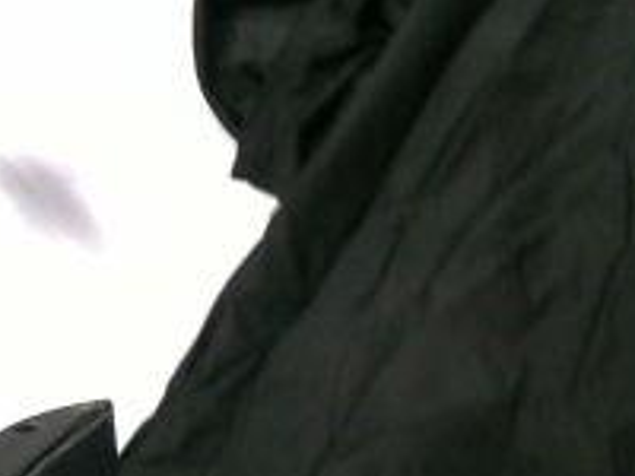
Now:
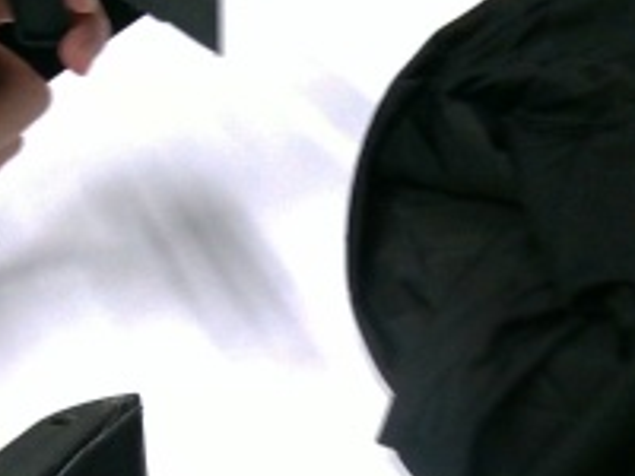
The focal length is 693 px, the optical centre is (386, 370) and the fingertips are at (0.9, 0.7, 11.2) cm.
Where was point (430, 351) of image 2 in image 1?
[265, 104]
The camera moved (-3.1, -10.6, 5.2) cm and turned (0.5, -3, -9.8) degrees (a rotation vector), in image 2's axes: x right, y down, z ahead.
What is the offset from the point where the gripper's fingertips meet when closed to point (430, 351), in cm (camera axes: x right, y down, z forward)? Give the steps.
Same point in image 1: (265, 104)
Lens distortion: small
With the camera's turn undone = (265, 104) rotated by (-0.5, 3, 9.8) degrees = (348, 99)
Disparity in y = 99 − 351 = -252 px
Pixels from centre = 99 − 370 = -271 px
Depth = (focal length × move down − pixels from centre × move ahead) ÷ disparity = (693 × (-10.6) − (-271) × 5.2) ÷ (-252) = (-7345.8 − (-1409.2)) ÷ (-252) = -5936.6 ÷ (-252) = 23.6 cm
Right of the camera = (x − centre x) × depth ÷ focal length = (430 − 386) × 23.6 ÷ 693 = 1.5 cm
Down from the camera = (y − centre y) × depth ÷ focal length = (351 − 370) × 23.6 ÷ 693 = -0.6 cm
From the fingertips = (right, down, depth) − fingertips = (1.5, -0.6, 23.6) − (0.9, 0.7, 11.2) = (0.6, -1.3, 12.4) cm
Would the fingertips close on that exact spot? no
